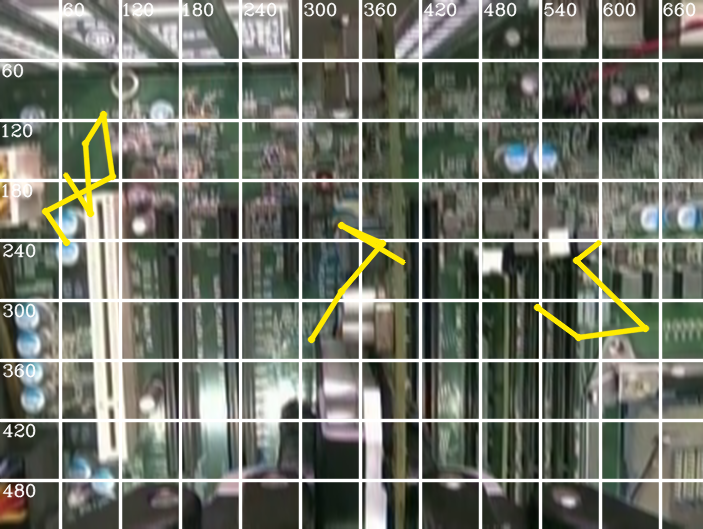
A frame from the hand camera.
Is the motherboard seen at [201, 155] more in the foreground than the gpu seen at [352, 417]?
no

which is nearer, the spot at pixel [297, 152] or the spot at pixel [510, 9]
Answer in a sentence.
Weighing the spot at pixel [297, 152] against the spot at pixel [510, 9] for camera distance, the nearer is the spot at pixel [510, 9].

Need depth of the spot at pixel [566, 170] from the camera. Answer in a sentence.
The spot at pixel [566, 170] lies at roughly 218 millimeters from the camera.

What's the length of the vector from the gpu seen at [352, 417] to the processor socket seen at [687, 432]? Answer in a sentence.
A straight line from the gpu seen at [352, 417] to the processor socket seen at [687, 432] would be 165 millimeters long.

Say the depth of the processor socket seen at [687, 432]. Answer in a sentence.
From the viewpoint of this photo, the processor socket seen at [687, 432] is 232 millimeters away.

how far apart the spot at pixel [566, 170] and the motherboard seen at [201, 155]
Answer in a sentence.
Going straight from the spot at pixel [566, 170] to the motherboard seen at [201, 155] covers 121 millimeters.

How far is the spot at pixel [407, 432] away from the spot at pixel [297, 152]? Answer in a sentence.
The distance separating the spot at pixel [407, 432] and the spot at pixel [297, 152] is roughly 108 millimeters.

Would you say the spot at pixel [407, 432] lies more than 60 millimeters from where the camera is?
yes

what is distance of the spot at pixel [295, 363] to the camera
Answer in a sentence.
Relative to the camera, the spot at pixel [295, 363] sits at a depth of 219 millimeters.

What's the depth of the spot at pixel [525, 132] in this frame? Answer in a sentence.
The spot at pixel [525, 132] has a depth from the camera of 215 millimeters.

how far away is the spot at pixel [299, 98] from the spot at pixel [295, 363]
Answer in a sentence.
The real-world distance between the spot at pixel [295, 363] and the spot at pixel [299, 98] is approximately 88 millimeters.

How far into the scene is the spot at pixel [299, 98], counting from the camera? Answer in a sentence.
The spot at pixel [299, 98] lies at roughly 208 millimeters from the camera.

